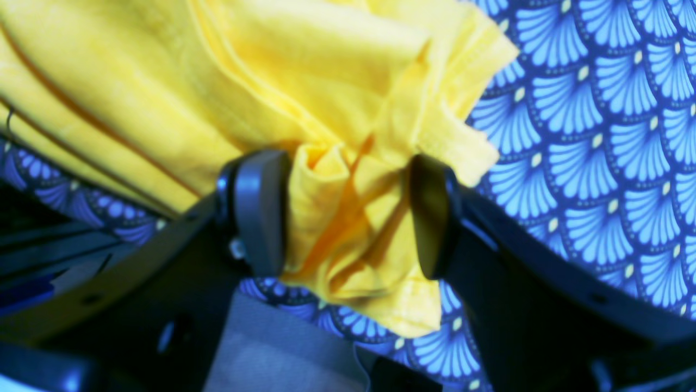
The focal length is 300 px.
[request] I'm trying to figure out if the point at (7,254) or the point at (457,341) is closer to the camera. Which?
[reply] the point at (457,341)
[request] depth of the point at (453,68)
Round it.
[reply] 4 inches
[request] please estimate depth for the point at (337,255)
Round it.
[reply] 4 inches
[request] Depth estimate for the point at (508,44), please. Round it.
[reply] 4 inches
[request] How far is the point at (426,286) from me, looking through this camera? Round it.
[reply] 5 inches
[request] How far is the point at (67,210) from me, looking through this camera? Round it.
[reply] 5 inches
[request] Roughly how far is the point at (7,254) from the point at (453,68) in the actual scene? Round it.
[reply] 15 inches
